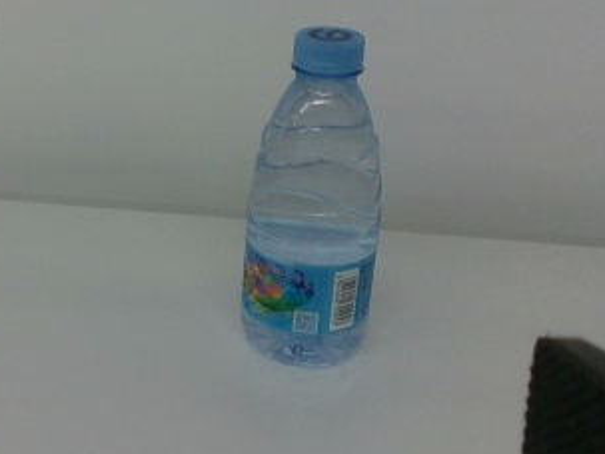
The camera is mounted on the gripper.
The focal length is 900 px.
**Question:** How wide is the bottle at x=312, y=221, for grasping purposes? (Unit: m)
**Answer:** Close to 0.063 m.

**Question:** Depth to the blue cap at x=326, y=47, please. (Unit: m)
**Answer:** I'd say 0.430 m.

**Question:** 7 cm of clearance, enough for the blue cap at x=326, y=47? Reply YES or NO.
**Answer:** YES

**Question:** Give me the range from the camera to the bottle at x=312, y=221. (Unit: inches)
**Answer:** Somewhere near 17.4 in.

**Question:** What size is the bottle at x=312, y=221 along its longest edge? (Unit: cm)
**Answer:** It measures roughly 17.3 cm.

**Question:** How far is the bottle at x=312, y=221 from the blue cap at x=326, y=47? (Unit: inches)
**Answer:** It comes to 3.3 in.

